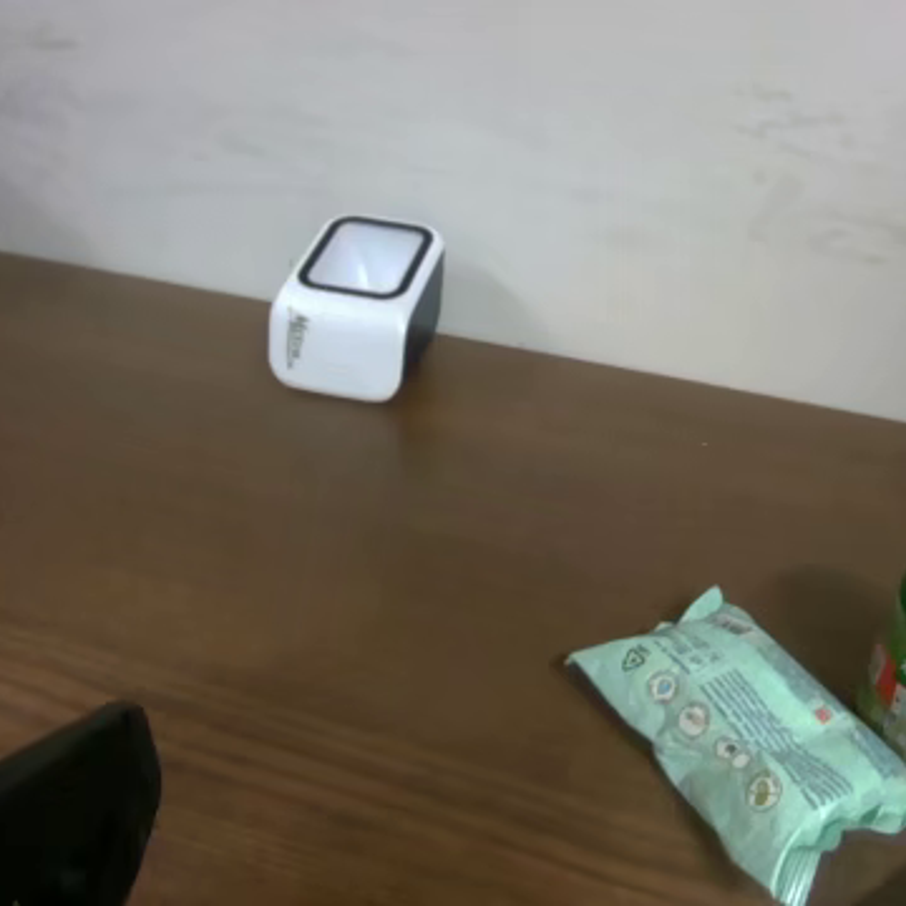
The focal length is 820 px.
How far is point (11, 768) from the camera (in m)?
0.07
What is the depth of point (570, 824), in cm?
28.0
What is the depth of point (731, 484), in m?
0.50
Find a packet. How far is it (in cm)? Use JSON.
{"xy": [778, 766], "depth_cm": 26.3}
